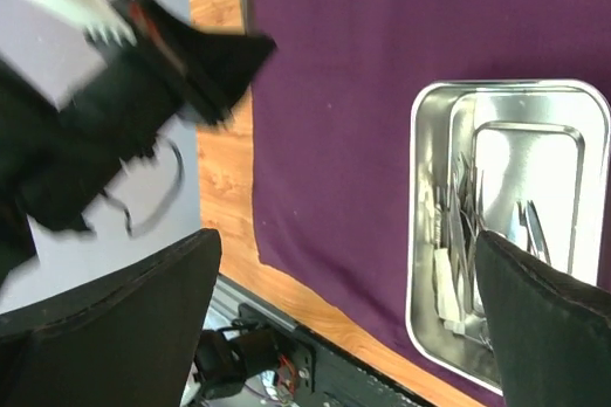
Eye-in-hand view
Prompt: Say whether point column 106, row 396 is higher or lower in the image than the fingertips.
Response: lower

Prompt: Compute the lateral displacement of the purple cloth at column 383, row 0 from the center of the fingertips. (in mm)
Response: 24 millimeters to the right

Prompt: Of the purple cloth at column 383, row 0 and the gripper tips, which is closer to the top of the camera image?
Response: the purple cloth at column 383, row 0

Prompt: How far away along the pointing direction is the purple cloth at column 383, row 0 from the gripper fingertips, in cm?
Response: 34.5 centimeters

